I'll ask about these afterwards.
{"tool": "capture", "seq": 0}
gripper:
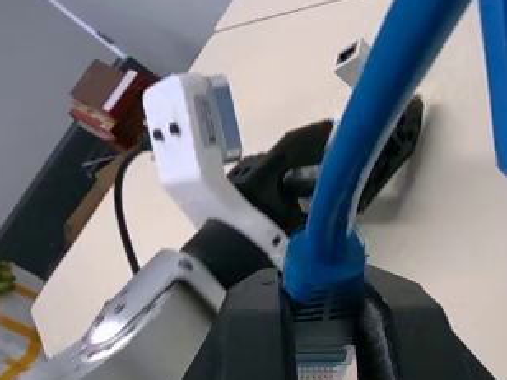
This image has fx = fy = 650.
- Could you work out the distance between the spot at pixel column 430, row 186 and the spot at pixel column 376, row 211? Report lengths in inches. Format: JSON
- {"answer_in": 1.3}
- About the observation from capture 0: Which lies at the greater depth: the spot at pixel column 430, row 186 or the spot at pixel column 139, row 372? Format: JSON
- {"answer": "spot at pixel column 430, row 186"}
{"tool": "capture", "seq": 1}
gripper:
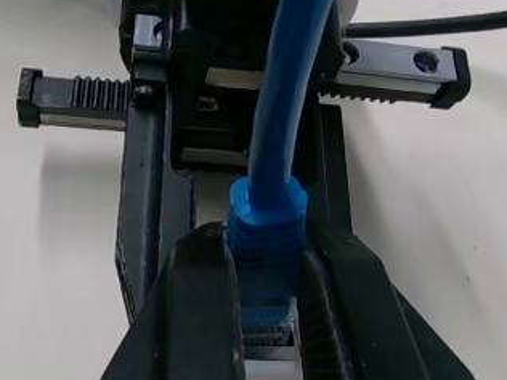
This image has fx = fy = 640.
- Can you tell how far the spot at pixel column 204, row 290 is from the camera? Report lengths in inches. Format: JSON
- {"answer_in": 2.9}
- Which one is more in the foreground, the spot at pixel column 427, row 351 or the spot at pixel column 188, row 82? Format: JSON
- {"answer": "spot at pixel column 427, row 351"}
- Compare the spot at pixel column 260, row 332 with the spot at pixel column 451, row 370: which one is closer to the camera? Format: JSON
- {"answer": "spot at pixel column 451, row 370"}
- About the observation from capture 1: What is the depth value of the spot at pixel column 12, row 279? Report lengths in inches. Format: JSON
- {"answer_in": 6.3}
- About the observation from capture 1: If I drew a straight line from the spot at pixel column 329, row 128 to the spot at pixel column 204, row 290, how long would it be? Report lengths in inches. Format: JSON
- {"answer_in": 3.4}
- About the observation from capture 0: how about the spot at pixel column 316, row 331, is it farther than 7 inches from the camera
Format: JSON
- {"answer": false}
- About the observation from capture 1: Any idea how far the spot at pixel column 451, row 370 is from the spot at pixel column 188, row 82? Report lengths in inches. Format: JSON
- {"answer_in": 3.3}
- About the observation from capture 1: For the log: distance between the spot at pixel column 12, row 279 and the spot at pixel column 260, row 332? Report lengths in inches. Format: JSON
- {"answer_in": 3.5}
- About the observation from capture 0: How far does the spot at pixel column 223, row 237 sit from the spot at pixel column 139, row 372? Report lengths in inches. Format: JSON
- {"answer_in": 2.6}
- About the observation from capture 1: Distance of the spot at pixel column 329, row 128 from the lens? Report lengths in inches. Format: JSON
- {"answer_in": 5.9}
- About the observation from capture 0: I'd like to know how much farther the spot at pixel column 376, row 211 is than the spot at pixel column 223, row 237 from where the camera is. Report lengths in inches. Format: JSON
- {"answer_in": 2.0}
